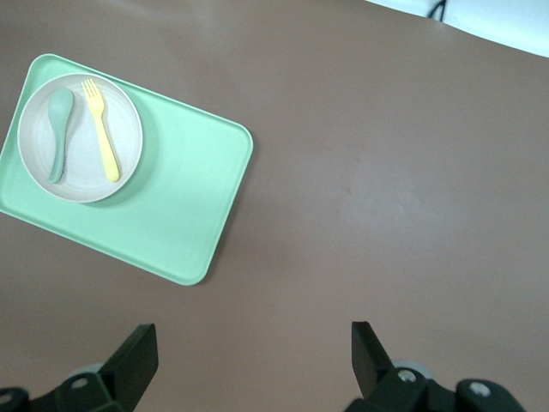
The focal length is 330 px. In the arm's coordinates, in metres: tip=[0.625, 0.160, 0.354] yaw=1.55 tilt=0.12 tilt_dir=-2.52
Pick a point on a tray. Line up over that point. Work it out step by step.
Tray: pixel (189, 197)
Spot straight below the gripper: (284, 241)
Error right in the picture ≈ -0.147 m
Error up in the picture ≈ 0.069 m
Picture right, in the arm's axes = (cos(yaw), sin(yaw)) = (cos(1.55), sin(1.55)) = (0.021, 1.000)
Picture up, in the arm's axes = (-sin(yaw), cos(yaw)) = (-1.000, 0.021)
Move = error right × picture right + error up × picture up = -0.147 × (0.021, 1.000) + 0.069 × (-1.000, 0.021) = (-0.072, -0.146) m
Target = tip + move = (0.625, 0.160) + (-0.072, -0.146) = (0.553, 0.014) m
Distance to move = √((-0.072)² + (-0.146)²) = 0.163 m
Already lined up (within 0.02 m)? 0.163 ≥ 0.02, so no
